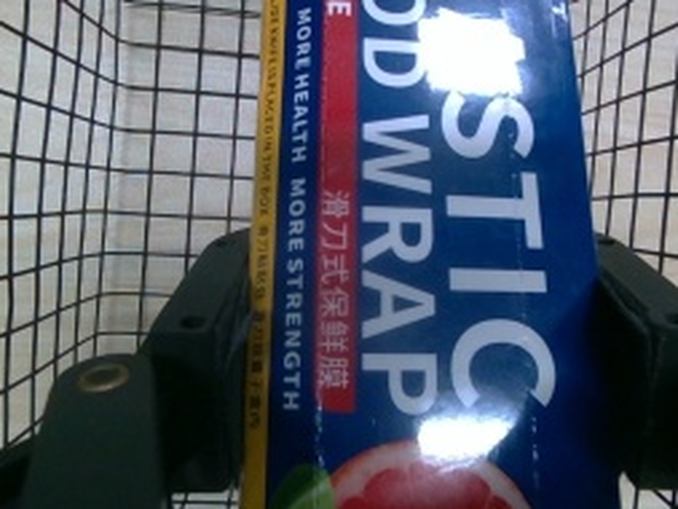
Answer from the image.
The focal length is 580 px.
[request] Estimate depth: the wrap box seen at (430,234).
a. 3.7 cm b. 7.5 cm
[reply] b.
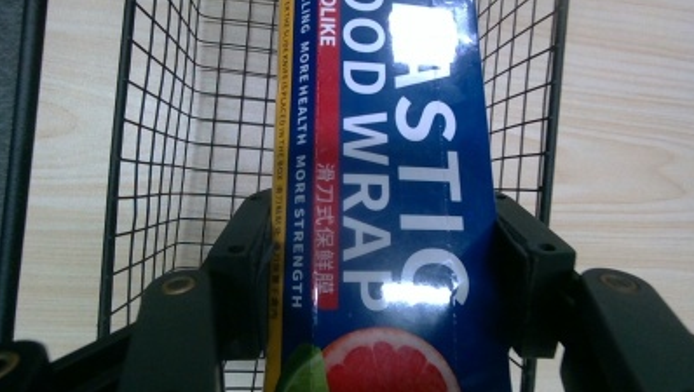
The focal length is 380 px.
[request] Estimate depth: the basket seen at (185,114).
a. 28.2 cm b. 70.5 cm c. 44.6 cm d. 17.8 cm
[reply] d.
